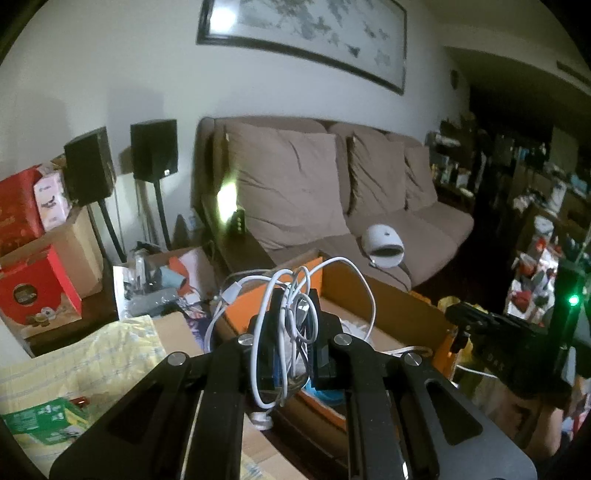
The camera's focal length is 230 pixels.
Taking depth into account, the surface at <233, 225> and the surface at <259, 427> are 49.6 cm apart.
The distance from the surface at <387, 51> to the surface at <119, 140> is 191.3 cm.
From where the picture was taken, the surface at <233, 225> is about 60.9 cm away.
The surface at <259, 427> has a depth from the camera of 22.0 cm.
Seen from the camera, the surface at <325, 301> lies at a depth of 47.2 cm.
